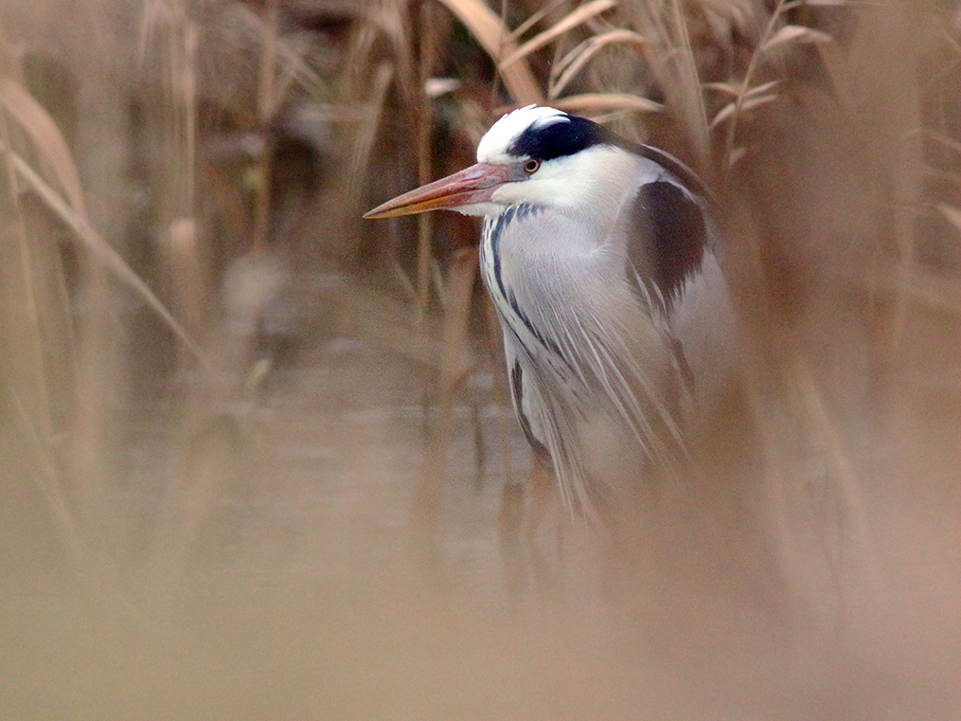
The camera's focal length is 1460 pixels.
**Question:** distance camera the grey heron
**Answer:** The range from the camera to the grey heron is 111 cm.

